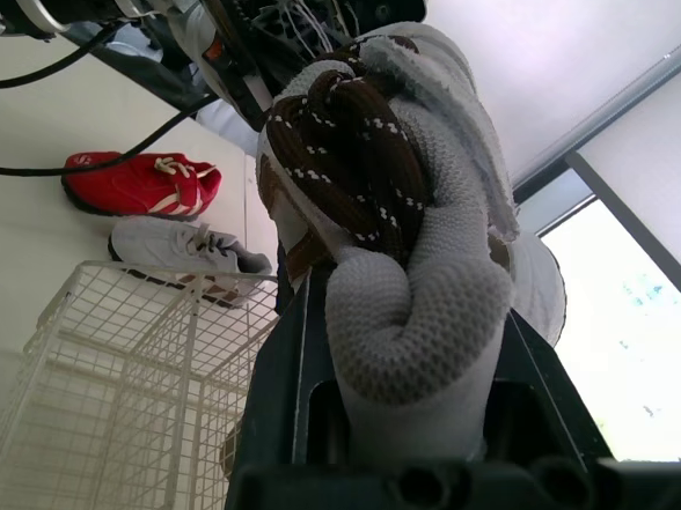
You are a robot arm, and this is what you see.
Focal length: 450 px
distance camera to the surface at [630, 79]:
95.3cm
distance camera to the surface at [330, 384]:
6.3cm
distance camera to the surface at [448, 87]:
7.2cm
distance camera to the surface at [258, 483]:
5.4cm
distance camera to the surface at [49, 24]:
28.7cm
